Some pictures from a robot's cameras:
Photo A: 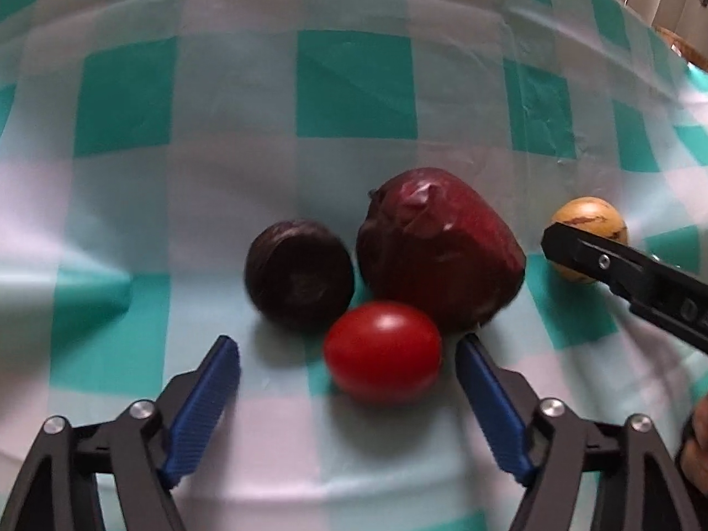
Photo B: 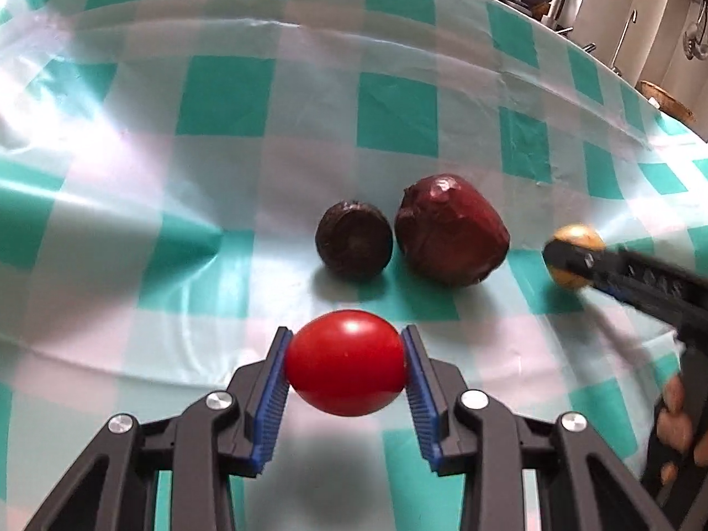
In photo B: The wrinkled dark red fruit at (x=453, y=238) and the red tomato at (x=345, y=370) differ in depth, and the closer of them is the red tomato.
